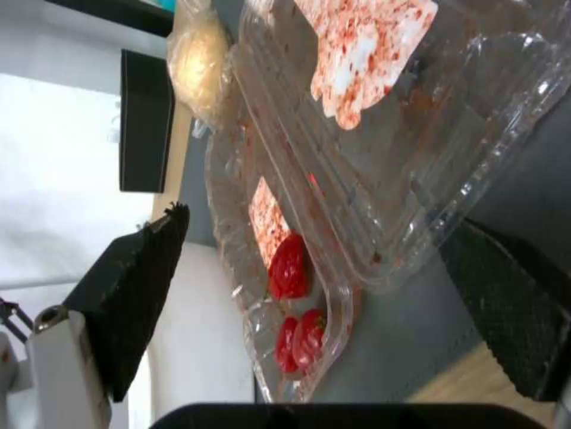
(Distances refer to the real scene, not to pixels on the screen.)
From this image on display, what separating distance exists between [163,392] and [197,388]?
0.085 feet

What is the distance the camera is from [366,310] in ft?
0.512

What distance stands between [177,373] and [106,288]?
16.4cm

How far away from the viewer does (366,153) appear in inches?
6.12

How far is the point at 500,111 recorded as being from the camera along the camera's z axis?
4.06 inches

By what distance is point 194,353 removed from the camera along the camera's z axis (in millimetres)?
230

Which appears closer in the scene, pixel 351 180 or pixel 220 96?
pixel 351 180

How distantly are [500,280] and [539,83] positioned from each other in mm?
51

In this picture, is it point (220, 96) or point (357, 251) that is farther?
point (220, 96)

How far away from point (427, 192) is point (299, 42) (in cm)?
12.3

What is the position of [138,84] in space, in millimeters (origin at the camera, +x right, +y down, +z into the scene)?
(-291, -189, 573)

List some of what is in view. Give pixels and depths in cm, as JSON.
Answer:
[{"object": "tray", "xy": [386, 178], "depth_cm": 14.5}]

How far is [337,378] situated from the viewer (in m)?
0.176

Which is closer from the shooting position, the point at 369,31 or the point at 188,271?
the point at 369,31

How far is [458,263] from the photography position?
103 millimetres

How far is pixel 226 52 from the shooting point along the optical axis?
0.987 feet

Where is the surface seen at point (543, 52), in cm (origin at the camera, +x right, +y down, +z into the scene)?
(8.3, -3.8, 9.3)

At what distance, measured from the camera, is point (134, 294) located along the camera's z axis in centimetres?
8.4
